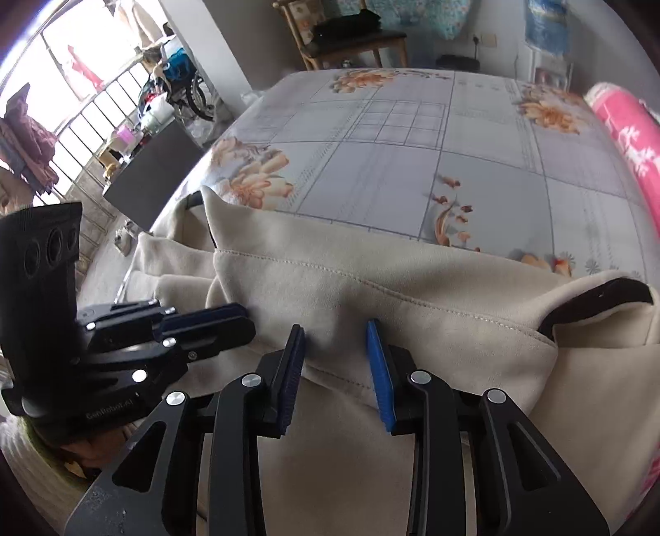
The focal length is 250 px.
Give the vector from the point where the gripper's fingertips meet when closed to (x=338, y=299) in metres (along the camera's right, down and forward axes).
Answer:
(-0.001, -0.022, -0.007)

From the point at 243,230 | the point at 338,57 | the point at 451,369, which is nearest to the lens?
the point at 451,369

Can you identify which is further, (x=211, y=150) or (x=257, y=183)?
(x=211, y=150)

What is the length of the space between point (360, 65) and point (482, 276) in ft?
5.429

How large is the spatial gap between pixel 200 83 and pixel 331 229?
1966mm

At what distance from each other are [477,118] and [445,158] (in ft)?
0.297

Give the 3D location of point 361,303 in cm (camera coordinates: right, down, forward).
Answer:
(1.1, 1.6, 12.1)

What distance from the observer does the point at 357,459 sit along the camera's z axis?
98 mm

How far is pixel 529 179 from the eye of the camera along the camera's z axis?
156 mm

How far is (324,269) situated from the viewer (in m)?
0.132

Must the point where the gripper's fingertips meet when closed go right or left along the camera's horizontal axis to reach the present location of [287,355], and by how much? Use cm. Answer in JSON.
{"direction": "left", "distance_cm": 2.1}

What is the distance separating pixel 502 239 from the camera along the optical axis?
14.3cm

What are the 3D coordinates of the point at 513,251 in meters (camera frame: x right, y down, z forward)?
(0.116, -0.013, 0.137)

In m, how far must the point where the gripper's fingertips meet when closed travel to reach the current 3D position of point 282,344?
0.031

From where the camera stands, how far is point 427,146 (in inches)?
7.87

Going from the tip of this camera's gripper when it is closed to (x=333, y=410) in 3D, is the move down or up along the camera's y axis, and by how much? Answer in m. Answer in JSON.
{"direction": "down", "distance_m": 0.034}

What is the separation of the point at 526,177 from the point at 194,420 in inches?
10.19

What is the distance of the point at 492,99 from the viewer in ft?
0.711

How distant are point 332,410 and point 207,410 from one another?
6.8 cm

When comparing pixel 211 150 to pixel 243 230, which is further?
pixel 211 150

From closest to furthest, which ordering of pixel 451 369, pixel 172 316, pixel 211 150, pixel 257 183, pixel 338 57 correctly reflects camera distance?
pixel 451 369
pixel 172 316
pixel 257 183
pixel 211 150
pixel 338 57

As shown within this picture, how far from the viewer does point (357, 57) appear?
1.139 meters

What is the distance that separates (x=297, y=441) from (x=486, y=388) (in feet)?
0.317

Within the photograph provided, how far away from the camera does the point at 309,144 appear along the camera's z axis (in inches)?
9.66

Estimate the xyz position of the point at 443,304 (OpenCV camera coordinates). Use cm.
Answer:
(5.0, 1.6, 11.2)

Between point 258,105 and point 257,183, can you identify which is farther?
point 258,105

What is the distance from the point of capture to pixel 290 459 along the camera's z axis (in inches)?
4.13
